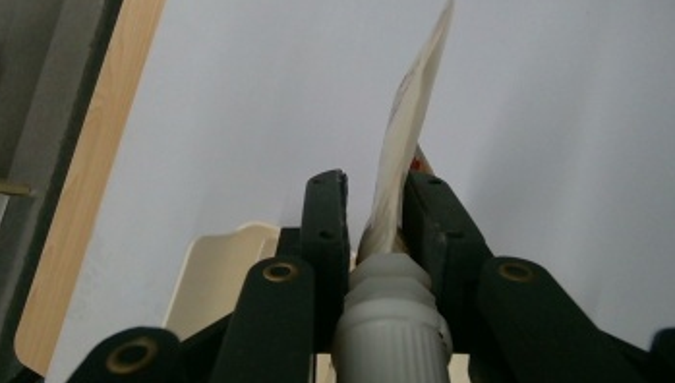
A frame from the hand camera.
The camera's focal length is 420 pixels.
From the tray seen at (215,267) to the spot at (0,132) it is 1494 mm.
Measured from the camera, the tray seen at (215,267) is 299 mm away.
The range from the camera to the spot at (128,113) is 449 mm.
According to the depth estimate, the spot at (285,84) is 372 mm from the camera.
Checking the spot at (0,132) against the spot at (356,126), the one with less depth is the spot at (356,126).
